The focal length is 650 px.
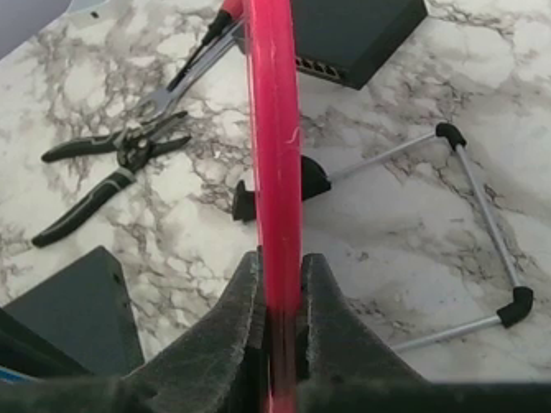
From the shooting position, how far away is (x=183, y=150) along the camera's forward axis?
576mm

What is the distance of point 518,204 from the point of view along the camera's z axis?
15.55 inches

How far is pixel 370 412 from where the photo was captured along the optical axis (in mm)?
33

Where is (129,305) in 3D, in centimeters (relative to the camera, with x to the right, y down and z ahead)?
(-10.5, 7.1, 47.9)

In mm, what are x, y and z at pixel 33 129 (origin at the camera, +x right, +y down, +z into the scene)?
(-262, -85, 717)

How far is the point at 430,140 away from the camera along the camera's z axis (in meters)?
0.46

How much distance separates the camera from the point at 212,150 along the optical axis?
0.56m

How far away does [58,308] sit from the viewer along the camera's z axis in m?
0.48

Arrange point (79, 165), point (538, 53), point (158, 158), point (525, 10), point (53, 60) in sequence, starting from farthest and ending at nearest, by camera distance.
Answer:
point (53, 60), point (79, 165), point (158, 158), point (525, 10), point (538, 53)

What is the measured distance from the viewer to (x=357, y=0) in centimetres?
56.4

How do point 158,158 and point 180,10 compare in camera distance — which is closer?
point 158,158

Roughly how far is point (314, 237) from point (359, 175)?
58mm

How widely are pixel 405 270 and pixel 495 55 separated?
19.8cm

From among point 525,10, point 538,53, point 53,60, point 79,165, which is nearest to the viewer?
point 538,53

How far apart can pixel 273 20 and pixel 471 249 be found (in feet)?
1.08

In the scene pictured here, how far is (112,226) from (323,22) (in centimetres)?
25.4

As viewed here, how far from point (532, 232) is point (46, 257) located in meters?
0.40

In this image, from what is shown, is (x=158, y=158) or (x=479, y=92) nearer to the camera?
(x=479, y=92)

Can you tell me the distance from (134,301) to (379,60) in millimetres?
273

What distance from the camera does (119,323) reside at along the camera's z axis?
1.469ft

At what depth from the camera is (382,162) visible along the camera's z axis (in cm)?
46.7

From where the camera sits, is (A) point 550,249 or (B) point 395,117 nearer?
(A) point 550,249

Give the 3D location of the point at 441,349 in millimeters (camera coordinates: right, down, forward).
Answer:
(94, 81, 361)
